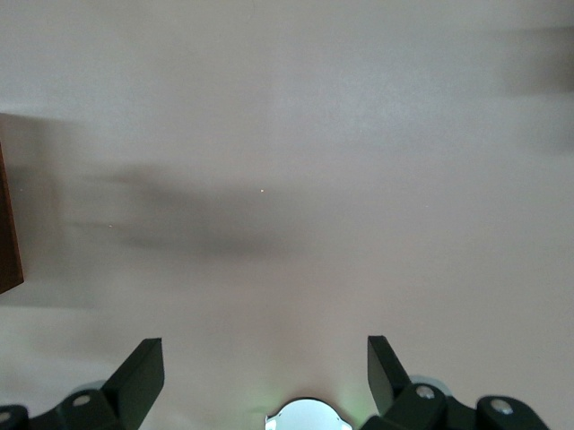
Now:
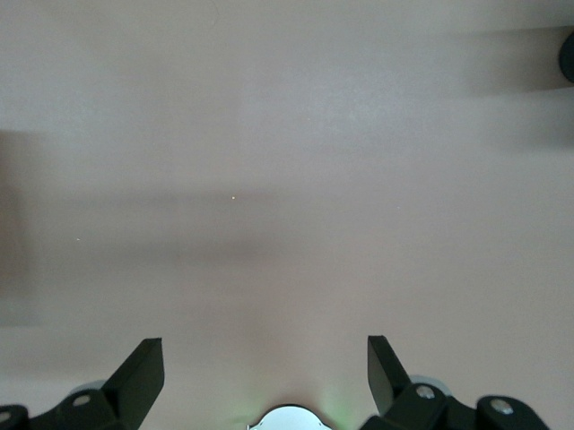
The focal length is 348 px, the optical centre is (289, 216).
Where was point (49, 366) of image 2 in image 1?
[78, 348]
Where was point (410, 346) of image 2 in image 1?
[432, 346]
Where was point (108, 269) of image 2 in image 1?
[137, 256]
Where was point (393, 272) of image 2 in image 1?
[418, 271]
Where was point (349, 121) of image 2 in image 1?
[381, 118]
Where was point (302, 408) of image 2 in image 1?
[320, 401]
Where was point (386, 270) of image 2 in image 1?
[411, 268]
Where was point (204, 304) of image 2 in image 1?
[228, 294]
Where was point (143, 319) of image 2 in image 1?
[168, 307]
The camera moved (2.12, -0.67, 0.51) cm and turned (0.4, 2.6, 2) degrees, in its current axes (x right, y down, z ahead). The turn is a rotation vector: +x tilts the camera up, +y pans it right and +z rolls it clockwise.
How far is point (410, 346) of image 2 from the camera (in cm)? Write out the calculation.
In image 1: (432, 346)
Lens distortion: small
With the camera's turn undone = (432, 346) rotated by (-0.4, -2.6, -2) degrees = (419, 342)
Disparity in x = 419 − 410 = 9 px, too small to triangulate
Estimated depth ≈ 69.7 cm
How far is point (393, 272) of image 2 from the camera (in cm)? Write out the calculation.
In image 1: (418, 271)
Lens distortion: small
With the camera's turn undone = (418, 271) rotated by (-0.4, -2.6, -2) degrees = (402, 268)
Disparity in x = 402 − 393 = 9 px, too small to triangulate
Estimated depth ≈ 66.4 cm
